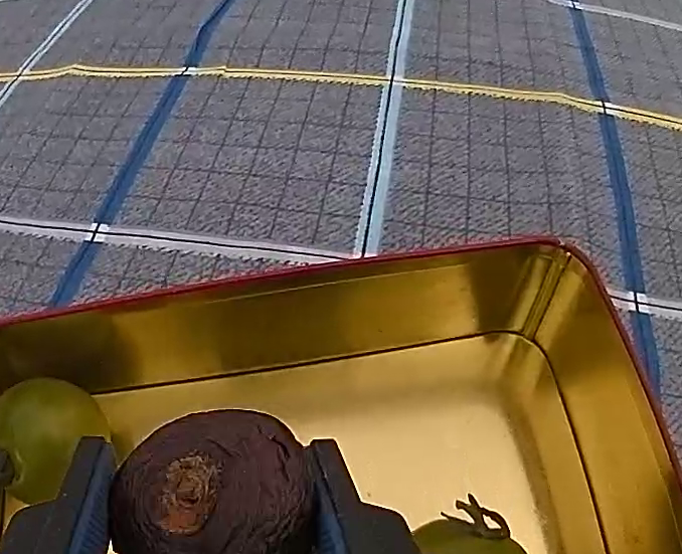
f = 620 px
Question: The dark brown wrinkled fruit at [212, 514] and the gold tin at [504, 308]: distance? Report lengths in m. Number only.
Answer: 0.115

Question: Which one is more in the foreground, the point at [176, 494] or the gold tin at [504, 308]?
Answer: point at [176, 494]

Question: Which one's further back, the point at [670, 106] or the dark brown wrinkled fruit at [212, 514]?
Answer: point at [670, 106]

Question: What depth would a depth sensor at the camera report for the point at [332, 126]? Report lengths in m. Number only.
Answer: 0.260

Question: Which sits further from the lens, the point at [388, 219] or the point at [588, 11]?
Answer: point at [588, 11]

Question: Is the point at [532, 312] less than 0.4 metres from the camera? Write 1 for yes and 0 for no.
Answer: 1

